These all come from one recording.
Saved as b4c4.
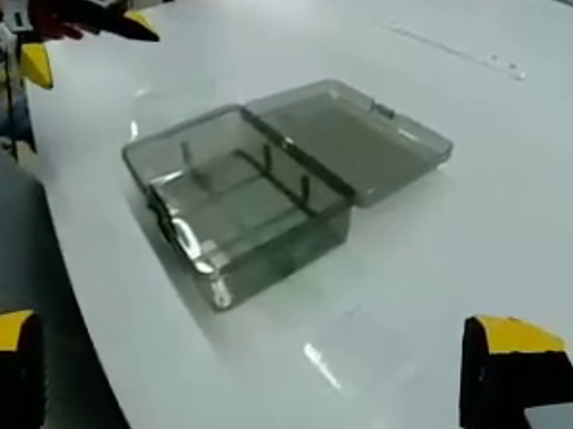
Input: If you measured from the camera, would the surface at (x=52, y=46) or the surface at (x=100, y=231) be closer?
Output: The surface at (x=100, y=231)
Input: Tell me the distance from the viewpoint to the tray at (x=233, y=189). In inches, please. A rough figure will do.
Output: ~13 inches
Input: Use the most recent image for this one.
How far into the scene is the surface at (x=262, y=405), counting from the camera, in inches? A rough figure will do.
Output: ~8 inches
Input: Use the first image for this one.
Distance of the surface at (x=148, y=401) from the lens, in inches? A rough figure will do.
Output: ~8 inches
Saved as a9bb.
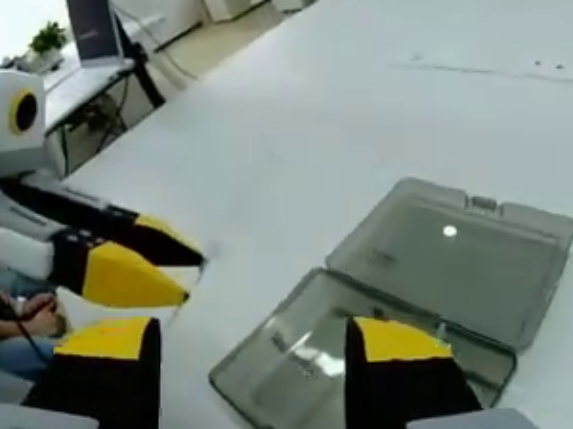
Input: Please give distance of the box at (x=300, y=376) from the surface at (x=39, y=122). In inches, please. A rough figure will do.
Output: ~10 inches
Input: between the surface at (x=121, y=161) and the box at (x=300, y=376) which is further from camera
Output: The surface at (x=121, y=161)
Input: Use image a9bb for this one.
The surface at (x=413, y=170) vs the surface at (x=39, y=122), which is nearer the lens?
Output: The surface at (x=39, y=122)
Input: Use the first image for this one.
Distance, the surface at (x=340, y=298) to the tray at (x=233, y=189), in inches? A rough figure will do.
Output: ~5 inches
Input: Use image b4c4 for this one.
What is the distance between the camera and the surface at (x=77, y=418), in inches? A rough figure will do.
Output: ~7 inches
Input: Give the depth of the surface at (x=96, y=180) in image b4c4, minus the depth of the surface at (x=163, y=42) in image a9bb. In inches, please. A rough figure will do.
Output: -165 inches
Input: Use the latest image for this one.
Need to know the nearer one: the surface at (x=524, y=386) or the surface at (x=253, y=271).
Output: The surface at (x=524, y=386)
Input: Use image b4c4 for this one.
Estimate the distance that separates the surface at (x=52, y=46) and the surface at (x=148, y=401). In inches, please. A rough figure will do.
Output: ~30 inches
